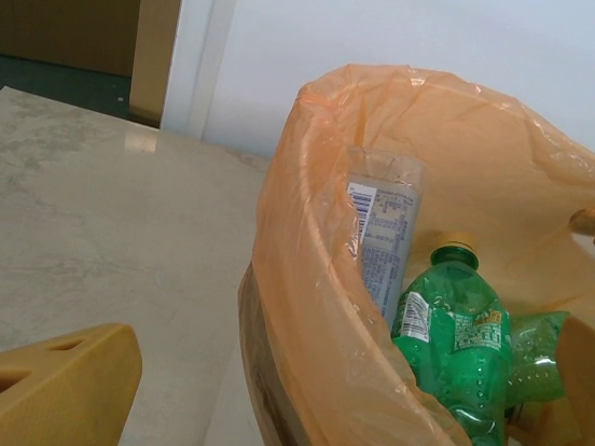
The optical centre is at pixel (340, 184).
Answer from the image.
Determine where the green bottle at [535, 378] lies with respect to the gripper's fingertips, reporting x, y, z in cm with camera axes x right, y down, z forward.
[12.0, 8.6, 16.4]
